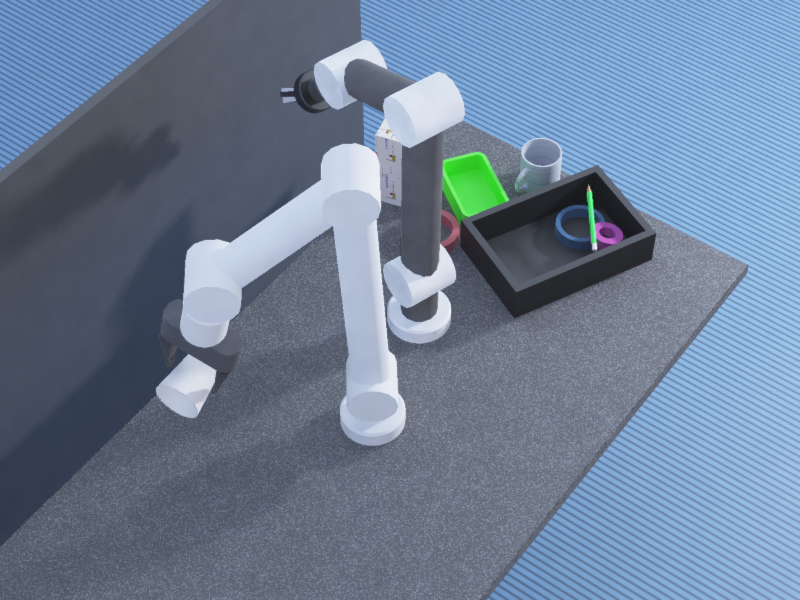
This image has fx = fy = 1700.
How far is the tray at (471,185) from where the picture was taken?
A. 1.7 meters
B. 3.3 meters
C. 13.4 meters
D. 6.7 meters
B.
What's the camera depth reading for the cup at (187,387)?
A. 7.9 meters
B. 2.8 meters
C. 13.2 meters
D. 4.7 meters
B.
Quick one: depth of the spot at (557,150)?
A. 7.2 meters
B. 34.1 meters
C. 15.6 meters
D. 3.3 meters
D.
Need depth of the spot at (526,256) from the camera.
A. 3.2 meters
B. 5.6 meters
A.
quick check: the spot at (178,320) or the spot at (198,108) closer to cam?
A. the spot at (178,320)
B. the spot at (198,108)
A.
